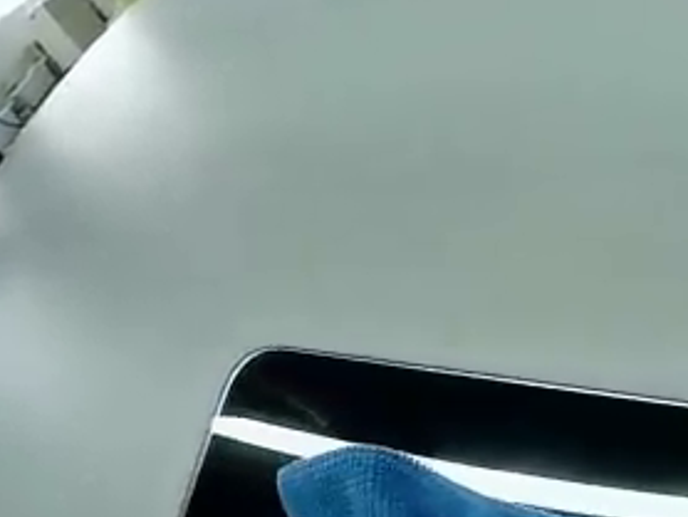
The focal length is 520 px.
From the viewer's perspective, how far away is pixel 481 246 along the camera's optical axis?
181mm

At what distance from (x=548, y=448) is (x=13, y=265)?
40.4 centimetres

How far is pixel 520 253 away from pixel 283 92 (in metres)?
0.193

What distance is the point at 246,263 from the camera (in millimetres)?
227

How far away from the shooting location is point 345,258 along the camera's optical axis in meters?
0.205

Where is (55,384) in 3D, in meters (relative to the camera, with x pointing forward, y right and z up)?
(0.245, -0.157, -0.061)

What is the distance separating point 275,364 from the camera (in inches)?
7.20

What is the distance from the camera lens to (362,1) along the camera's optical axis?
1.142 ft

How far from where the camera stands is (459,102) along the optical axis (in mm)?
234

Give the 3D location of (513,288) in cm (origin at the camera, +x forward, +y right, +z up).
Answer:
(16.5, 5.6, -0.9)

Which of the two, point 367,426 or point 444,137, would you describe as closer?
point 367,426

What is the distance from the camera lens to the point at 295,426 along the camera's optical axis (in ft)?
0.540

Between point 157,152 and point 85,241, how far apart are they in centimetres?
7.6

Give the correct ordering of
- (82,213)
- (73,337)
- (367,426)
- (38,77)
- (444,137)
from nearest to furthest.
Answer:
(367,426) < (444,137) < (73,337) < (82,213) < (38,77)

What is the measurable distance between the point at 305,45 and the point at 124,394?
9.76 inches

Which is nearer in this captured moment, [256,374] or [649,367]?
[649,367]

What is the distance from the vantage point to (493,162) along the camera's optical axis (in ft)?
0.666

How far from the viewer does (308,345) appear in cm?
18.5

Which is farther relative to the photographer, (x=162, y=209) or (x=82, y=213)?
(x=82, y=213)

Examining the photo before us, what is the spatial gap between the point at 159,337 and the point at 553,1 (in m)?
0.279

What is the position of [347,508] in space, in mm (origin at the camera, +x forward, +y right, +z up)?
(111, 0, -58)

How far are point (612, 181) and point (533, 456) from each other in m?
0.108

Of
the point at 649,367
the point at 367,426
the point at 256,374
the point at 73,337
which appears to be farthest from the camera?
the point at 73,337
